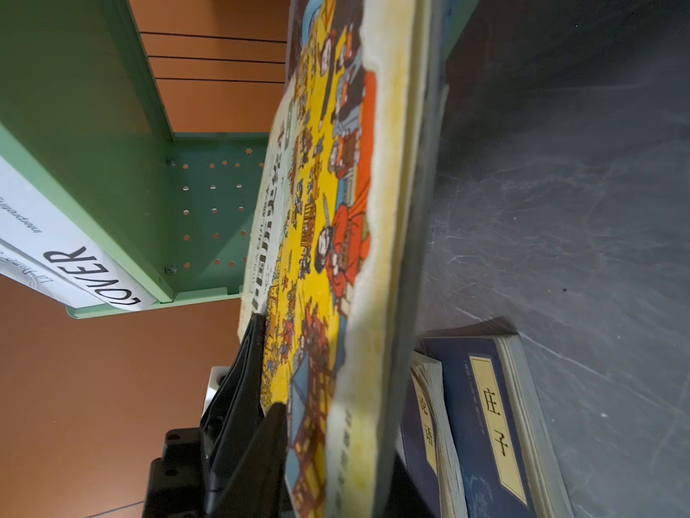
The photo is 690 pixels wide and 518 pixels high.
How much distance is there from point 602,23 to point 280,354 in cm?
23.0

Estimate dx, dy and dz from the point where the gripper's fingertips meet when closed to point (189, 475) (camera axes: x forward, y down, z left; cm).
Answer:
(6.5, 6.6, 8.2)

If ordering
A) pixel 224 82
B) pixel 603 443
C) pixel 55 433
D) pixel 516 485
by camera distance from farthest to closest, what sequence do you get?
pixel 55 433 > pixel 224 82 > pixel 516 485 > pixel 603 443

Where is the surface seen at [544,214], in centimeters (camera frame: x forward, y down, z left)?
(20.5, -2.8, -13.2)

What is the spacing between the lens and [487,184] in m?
0.247

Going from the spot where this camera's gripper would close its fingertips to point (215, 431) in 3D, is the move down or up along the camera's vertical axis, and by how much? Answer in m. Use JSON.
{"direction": "down", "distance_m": 0.048}

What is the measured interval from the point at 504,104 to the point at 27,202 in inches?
11.72

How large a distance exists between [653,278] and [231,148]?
37.5cm

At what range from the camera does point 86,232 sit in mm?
150

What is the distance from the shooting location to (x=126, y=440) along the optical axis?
577 millimetres

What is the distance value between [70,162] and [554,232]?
27.8cm

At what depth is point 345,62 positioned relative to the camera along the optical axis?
0.091 m

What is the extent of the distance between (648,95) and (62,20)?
11.67 inches

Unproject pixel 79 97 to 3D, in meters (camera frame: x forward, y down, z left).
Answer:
(0.142, -0.081, 0.143)

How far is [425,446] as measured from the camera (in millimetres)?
347

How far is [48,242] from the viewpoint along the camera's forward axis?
153 mm

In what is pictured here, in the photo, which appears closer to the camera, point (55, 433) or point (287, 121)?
point (287, 121)

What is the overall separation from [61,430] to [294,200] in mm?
777

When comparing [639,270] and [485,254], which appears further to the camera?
[485,254]

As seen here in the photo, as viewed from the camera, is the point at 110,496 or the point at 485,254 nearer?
the point at 485,254

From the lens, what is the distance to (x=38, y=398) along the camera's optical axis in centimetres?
55.3

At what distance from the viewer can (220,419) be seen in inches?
6.92

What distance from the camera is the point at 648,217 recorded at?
157mm

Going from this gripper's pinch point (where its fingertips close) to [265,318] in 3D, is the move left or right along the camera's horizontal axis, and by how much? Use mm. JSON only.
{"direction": "left", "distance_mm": 44}

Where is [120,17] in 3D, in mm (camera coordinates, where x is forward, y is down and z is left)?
(208, -176, 175)

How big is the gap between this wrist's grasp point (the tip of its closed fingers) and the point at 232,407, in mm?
81

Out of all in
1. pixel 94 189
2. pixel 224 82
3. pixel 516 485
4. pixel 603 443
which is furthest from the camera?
pixel 224 82
